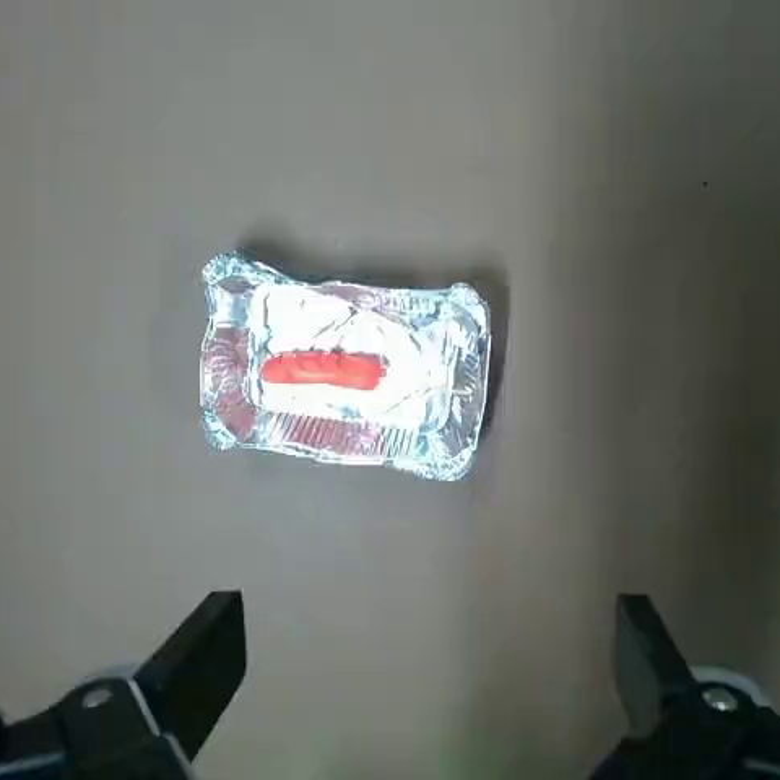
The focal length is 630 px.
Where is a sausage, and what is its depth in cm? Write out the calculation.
Location: (320, 368)
Edges: (264, 364), (384, 373)
Apparent size = sqrt((384 - 264)**2 + (373 - 364)**2) = 120 px
Actual size ~ 9.8 cm
Distance = focal length * actual size / apparent size = 630 * 9.8 / 120 = 51.5 cm
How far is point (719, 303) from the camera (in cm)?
51.8
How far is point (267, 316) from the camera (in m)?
0.514
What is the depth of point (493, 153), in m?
0.495
